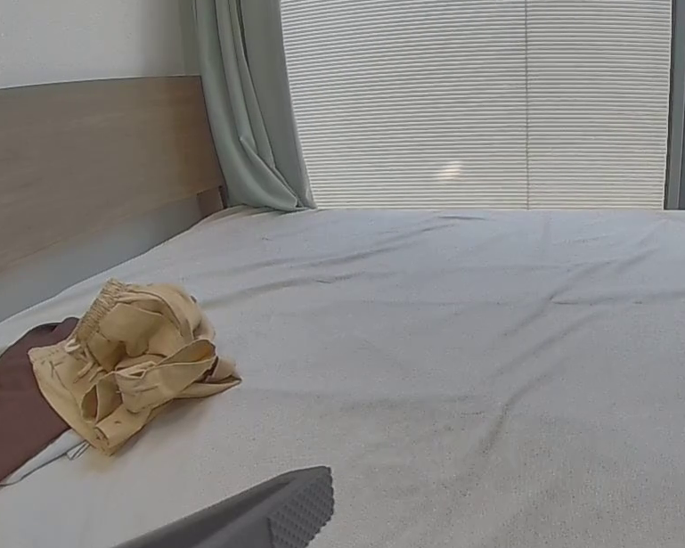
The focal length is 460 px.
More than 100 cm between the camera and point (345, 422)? Nope
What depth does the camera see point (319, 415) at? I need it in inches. Roughly 23.2 in
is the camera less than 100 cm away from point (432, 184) Nope
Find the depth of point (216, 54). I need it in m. Roughly 1.514 m
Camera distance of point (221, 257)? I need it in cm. Roughly 122.5 cm
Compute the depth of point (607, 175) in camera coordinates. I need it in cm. Roughly 133.0 cm
